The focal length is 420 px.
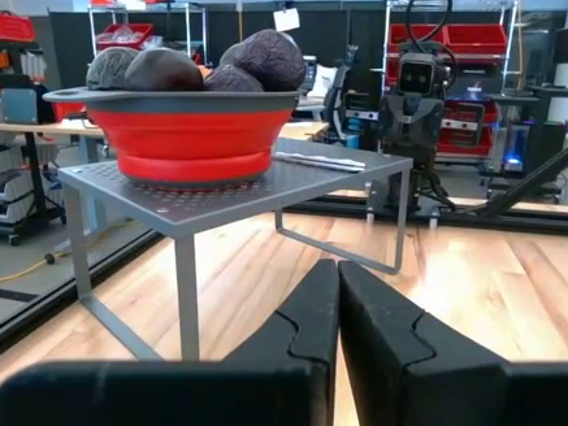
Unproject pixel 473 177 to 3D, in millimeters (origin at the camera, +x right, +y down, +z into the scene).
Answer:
(1799, -339, 3903)

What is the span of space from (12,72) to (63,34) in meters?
2.726

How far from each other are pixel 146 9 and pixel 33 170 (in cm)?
267.3

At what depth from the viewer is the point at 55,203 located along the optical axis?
9.958 feet

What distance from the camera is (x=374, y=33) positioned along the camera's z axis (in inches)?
168.57

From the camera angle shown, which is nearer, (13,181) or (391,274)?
(391,274)

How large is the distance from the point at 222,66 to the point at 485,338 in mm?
359

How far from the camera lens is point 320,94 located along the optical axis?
4.065 meters

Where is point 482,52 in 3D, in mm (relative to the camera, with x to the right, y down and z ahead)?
(1820, -1468, 3744)

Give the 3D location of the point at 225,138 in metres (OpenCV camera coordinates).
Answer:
(-0.044, -0.058, 0.325)

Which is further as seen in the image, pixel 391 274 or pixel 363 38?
pixel 363 38

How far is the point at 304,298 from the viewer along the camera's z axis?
0.266 feet

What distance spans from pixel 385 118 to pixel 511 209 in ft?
1.134

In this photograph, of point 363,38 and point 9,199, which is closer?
point 9,199

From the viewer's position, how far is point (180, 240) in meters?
0.298

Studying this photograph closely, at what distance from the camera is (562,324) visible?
43.6 cm

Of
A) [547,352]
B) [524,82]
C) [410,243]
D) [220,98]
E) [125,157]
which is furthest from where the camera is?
[524,82]

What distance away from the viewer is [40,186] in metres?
2.902

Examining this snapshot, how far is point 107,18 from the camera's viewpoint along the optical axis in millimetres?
4809

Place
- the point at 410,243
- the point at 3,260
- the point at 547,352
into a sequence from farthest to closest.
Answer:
1. the point at 3,260
2. the point at 410,243
3. the point at 547,352

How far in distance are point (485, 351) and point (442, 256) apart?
57.2 cm

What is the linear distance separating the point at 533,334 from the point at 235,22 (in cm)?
476.2

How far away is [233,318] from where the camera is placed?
45.2 cm
